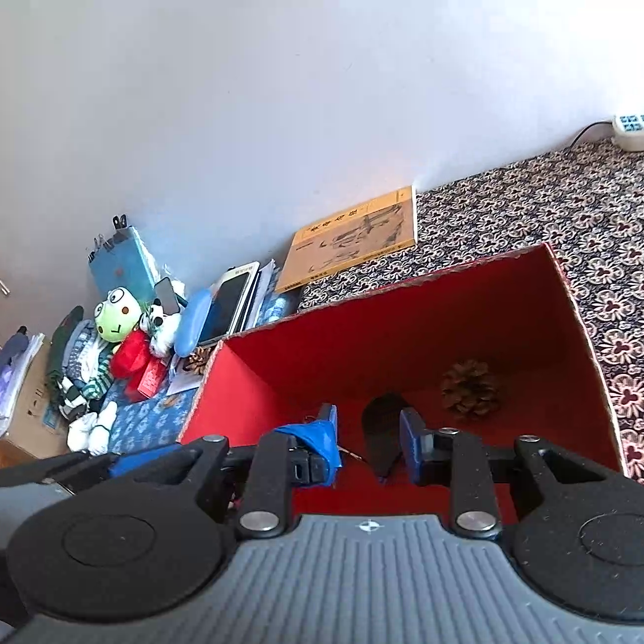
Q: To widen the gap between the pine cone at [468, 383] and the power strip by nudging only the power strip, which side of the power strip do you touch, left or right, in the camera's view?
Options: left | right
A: left
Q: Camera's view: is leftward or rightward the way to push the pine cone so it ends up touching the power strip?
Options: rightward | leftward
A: rightward
